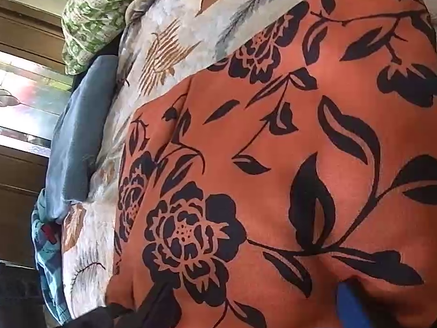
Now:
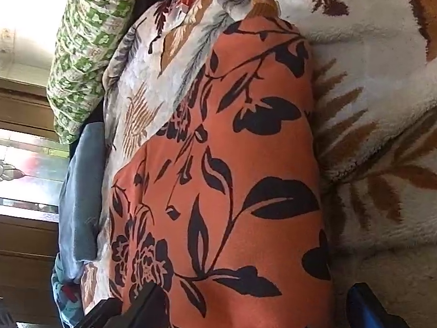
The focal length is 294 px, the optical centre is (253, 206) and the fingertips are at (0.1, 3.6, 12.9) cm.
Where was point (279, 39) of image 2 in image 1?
[413, 5]
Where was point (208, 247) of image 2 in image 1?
[334, 221]
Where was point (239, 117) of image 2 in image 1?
[385, 76]
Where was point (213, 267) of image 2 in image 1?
[339, 244]
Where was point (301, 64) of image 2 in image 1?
[434, 39]
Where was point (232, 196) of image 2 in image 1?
[378, 166]
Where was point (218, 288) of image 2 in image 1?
[338, 268]
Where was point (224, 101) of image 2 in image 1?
[353, 51]
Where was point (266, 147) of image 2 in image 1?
[421, 120]
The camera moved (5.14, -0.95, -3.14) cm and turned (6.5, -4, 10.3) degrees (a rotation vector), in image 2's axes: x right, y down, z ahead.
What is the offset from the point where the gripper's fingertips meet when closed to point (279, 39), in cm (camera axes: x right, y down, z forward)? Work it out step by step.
In image 1: (413, 5)
Lens distortion: too large to triangulate
Depth ≈ 13.5 cm
Right of the camera ≈ 1.3 cm
Down from the camera ≈ -8.7 cm
Offset = (right, down, depth) - fingertips = (1.3, -8.7, 13.5) - (0.1, 3.6, 12.9) = (1.2, -12.3, 0.6) cm
Between the fingers? no
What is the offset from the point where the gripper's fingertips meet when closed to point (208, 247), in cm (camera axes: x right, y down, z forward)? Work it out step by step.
In image 1: (334, 221)
Lens distortion: small
Without the rotation = (334, 221) rotated by (-6.5, 4, -10.3) degrees = (362, 238)
Parallax in x = 362 - 208 = 154 px
Pixels from centre = 362 - 253 = 109 px
Depth = (focal length · move right - pixels from centre · move ahead) / parallax = (294 · 5.14 - 109 · (-3.14)) / 154 = (1511.16 - (-342.26)) / 154 = 1853.42 / 154 = 12.0 cm
Right of the camera = (x - centre x) · depth / focal length = (208 - 253) · 12.0 / 294 = -1.8 cm
Down from the camera = (y - centre y) · depth / focal length = (247 - 206) · 12.0 / 294 = 1.7 cm
Offset = (right, down, depth) - fingertips = (-1.8, 1.7, 12.0) - (0.1, 3.6, 12.9) = (-1.9, -1.9, -0.9) cm
Between the fingers? no
